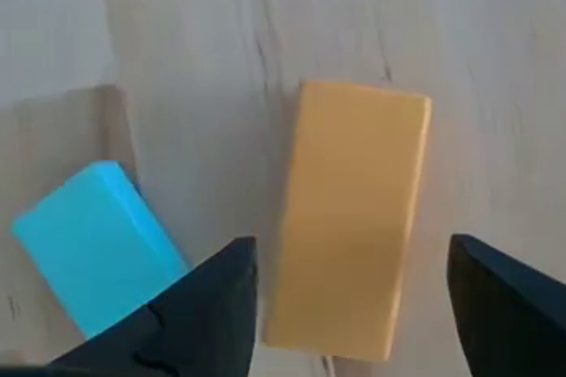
Assuming the fingertips can cover 3 cm in a straight line, is the teal block at (x=98, y=247) close enough for them to reach? Write 1 for yes and 0 for no. 0
Which way along the image's horizontal axis does the teal block at (x=98, y=247) need to go to meet the orange block at (x=344, y=217)? Reply with left or right. right
